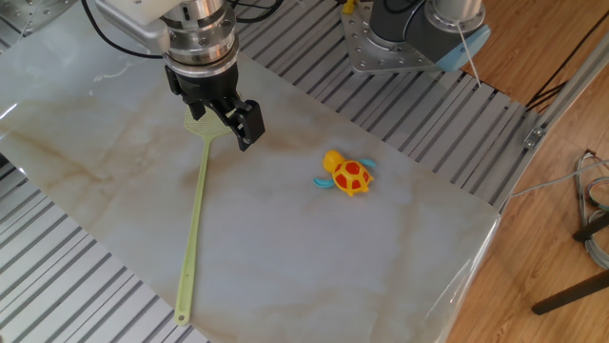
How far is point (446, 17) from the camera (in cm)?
81.6
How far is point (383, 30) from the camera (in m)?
0.977
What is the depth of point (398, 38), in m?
0.983
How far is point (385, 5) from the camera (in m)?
0.925
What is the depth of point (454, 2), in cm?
78.1
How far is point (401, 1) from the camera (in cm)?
89.9
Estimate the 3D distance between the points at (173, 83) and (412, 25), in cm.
53.1
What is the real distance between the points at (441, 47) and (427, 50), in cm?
3.7
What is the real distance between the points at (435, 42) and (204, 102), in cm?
51.0
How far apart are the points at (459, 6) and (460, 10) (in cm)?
0.9
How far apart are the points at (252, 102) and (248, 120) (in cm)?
2.3
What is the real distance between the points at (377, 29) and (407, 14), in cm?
9.9
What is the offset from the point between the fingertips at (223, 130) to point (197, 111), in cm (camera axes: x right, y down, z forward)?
-3.8, -2.7, -0.1
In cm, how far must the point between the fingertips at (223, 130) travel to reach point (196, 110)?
4.7
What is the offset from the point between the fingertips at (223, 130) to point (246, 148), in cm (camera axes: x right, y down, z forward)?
3.9, 2.8, -2.8
